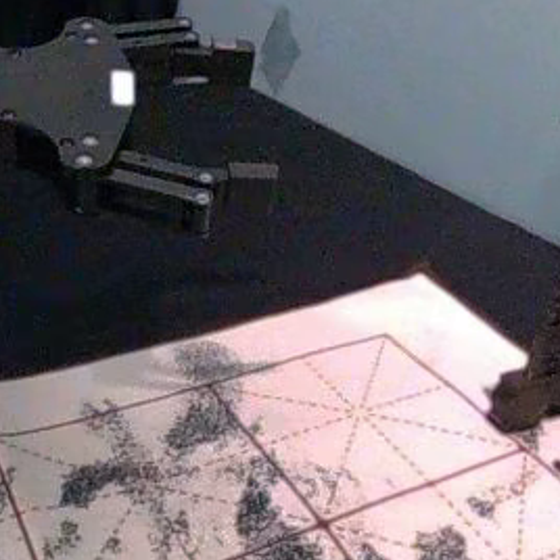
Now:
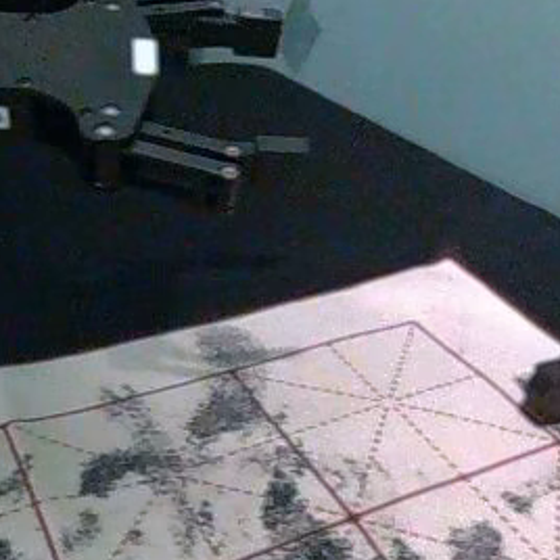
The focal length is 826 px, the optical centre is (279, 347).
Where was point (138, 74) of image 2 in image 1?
[116, 105]
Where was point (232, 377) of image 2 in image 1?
[209, 390]
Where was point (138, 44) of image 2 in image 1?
[117, 76]
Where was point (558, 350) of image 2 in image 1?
[523, 360]
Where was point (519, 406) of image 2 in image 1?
[485, 414]
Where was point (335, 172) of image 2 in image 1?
[313, 190]
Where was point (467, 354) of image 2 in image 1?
[436, 365]
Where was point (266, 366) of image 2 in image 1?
[242, 380]
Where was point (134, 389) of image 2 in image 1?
[114, 403]
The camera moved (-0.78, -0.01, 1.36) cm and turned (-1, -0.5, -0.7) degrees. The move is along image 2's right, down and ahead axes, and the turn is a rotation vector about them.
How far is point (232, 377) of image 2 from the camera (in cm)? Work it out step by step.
Match in image 1: (209, 390)
Lens distortion: small
Without the rotation = (209, 390) rotated by (1, 0.5, 0.7) degrees = (216, 375)
Shift in x = 216 − 232 = -16 px
Pixels from centre = 216 − 279 = -63 px
Depth = (focal length × move right − pixels from centre × move ahead) / shift = (826 × (-0.78) − (-63) × 1.36) / (-16) = (-644.28 − (-85.68)) / (-16) = -558.6 / (-16) = 34.9 cm
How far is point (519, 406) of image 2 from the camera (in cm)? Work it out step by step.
Match in image 1: (485, 414)
Lens distortion: small
Without the rotation = (485, 414) rotated by (1, 0.5, 0.7) degrees = (492, 402)
Shift in x = 492 − 519 = -27 px
Pixels from centre = 492 − 279 = 213 px
Depth = (focal length × move right − pixels from centre × move ahead) / shift = (826 × (-0.78) − 213 × 1.36) / (-27) = (-644.28 − 289.68) / (-27) = -933.96 / (-27) = 34.6 cm
